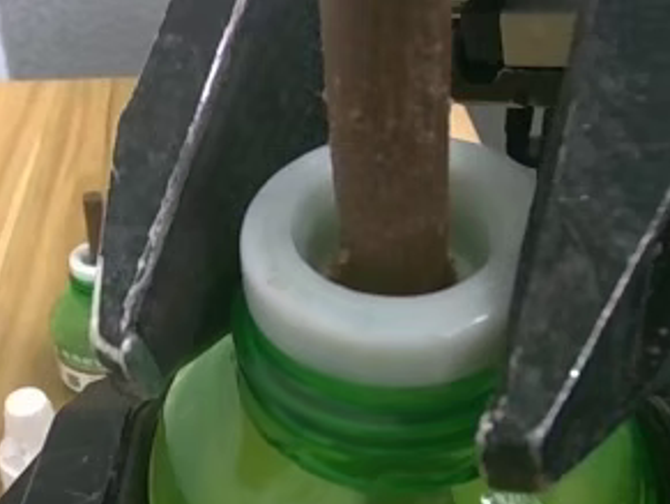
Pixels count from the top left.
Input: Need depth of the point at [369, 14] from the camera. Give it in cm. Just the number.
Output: 5.3
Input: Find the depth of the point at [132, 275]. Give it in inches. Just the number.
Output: 2.7
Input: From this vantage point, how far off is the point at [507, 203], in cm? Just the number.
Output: 6.2
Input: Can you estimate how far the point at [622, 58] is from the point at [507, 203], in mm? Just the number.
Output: 13
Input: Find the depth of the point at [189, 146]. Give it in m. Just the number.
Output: 0.067
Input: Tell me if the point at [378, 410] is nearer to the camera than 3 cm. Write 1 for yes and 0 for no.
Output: 0
